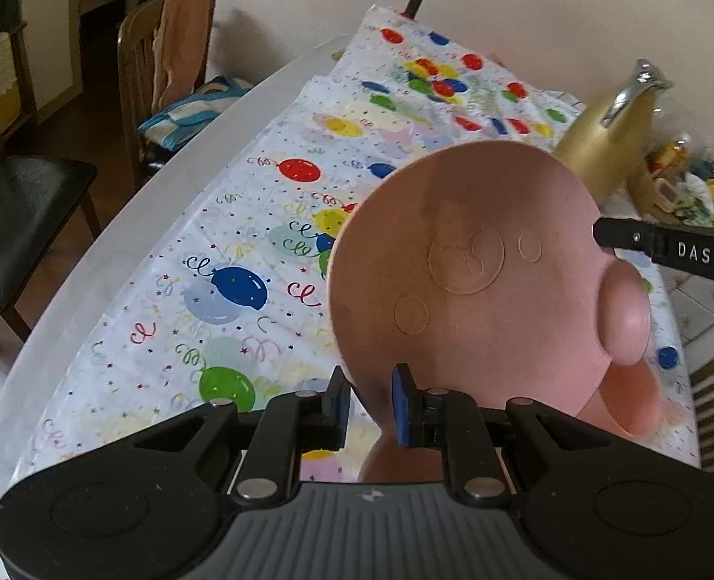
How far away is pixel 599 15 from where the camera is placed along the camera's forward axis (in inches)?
24.91

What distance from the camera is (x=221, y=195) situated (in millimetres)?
378

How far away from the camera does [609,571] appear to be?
3.4 cm

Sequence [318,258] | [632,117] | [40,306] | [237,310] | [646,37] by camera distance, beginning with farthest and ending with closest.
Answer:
1. [40,306]
2. [646,37]
3. [632,117]
4. [318,258]
5. [237,310]

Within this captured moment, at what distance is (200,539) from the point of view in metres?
0.046

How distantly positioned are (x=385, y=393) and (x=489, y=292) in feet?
0.293

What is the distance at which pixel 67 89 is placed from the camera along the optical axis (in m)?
1.387

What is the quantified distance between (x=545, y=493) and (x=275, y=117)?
0.525 metres

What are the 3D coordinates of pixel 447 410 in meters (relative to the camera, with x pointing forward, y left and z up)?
(0.092, -0.023, -0.030)

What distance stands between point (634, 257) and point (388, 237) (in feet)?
1.964

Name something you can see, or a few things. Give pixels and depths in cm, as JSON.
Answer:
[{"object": "tabletop", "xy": [132, 257], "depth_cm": 30.9}, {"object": "pink plate", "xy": [469, 267], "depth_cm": 20.1}]

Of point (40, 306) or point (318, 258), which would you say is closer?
point (318, 258)

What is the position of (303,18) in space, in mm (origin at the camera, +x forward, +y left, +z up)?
(847, 149, 723)

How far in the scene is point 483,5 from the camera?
719 millimetres

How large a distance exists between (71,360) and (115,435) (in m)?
0.072

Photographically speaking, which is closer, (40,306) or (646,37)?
(646,37)

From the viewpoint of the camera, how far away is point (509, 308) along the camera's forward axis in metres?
0.206

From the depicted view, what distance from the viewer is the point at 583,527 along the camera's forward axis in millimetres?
45
